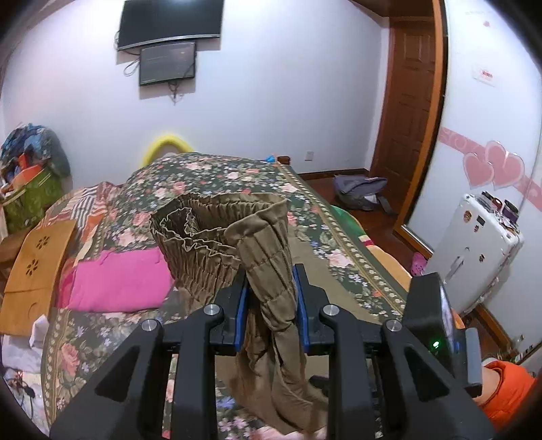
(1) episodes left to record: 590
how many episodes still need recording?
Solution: There are 590 episodes left to record.
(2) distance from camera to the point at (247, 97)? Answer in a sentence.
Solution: That's 4.5 ft.
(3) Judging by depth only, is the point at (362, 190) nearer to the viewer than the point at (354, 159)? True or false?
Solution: True.
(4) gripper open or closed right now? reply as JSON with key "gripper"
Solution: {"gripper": "closed"}
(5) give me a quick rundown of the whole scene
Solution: It's a bedroom with a bed under a floral cover and a pink rectangular item lying on it. Black and blue gripper fingers in the foreground have hold of a dark grey-brown piece of fabric. Behind the bed are pale walls with a dark screen mounted up high, and a brown door stands to the right.
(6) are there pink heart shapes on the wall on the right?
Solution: Yes, there are pink hearts on the right-hand wall.
